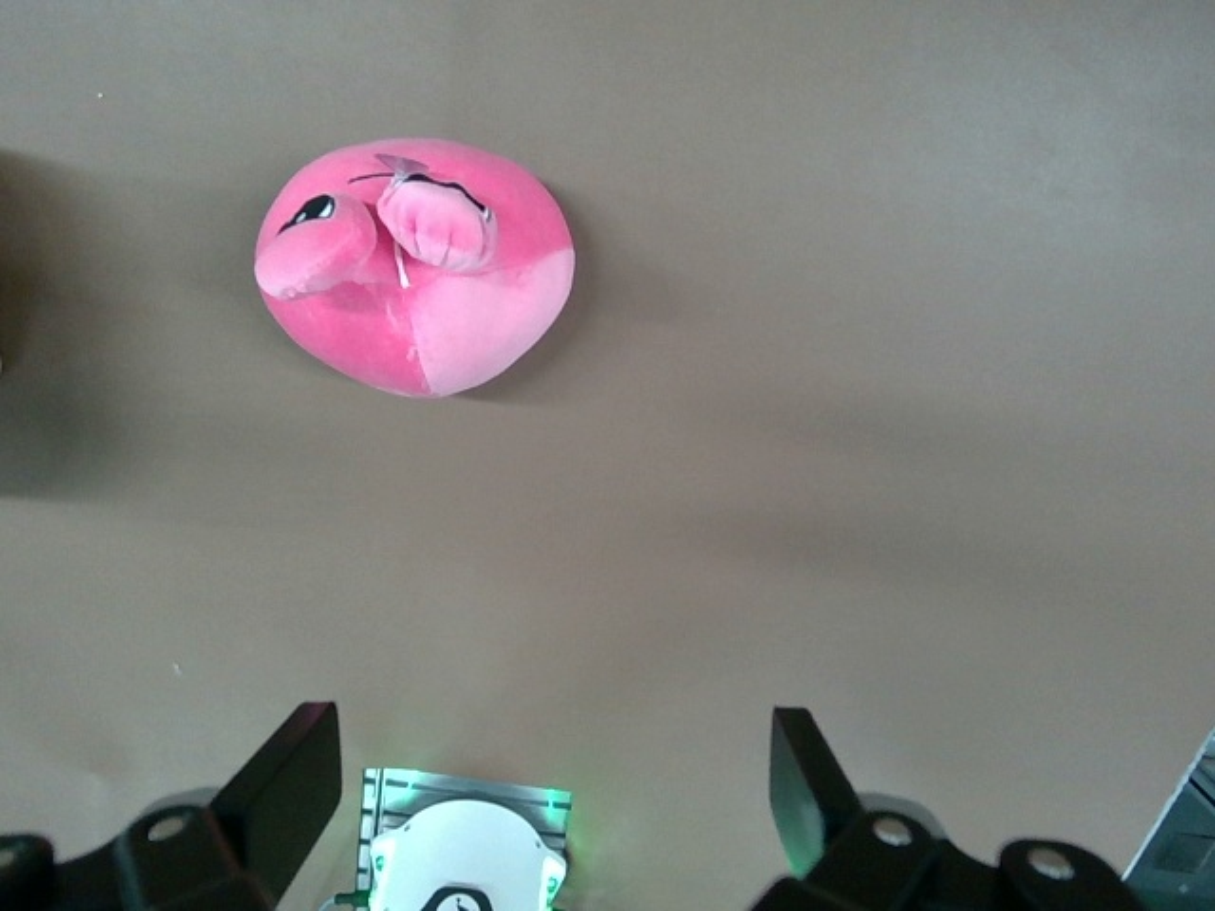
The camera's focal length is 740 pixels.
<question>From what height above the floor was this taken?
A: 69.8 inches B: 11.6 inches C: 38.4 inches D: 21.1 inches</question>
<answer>D</answer>
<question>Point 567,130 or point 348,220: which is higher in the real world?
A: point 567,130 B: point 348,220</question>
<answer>B</answer>
